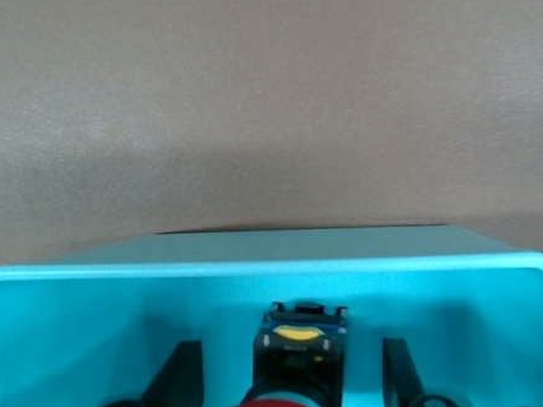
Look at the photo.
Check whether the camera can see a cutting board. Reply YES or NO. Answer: NO
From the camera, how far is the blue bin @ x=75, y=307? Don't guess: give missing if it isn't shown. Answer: The depth is 6.2 in.
